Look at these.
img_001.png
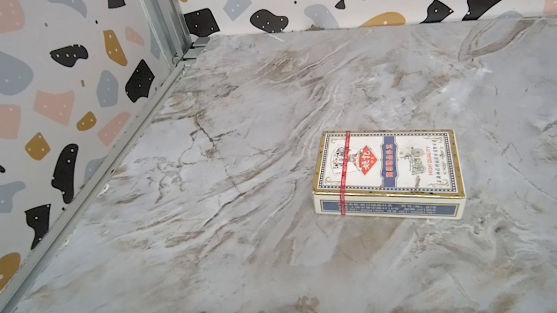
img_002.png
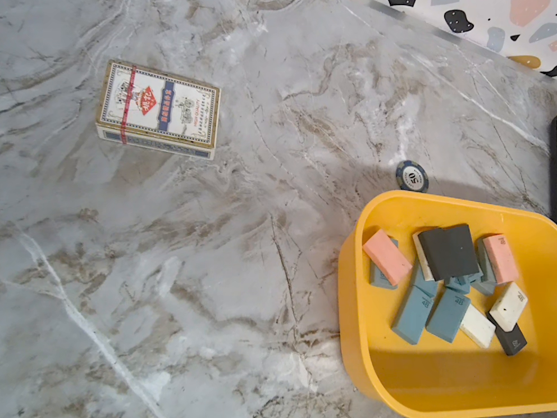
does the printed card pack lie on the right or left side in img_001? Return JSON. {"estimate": "right"}
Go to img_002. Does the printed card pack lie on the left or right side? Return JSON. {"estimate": "left"}
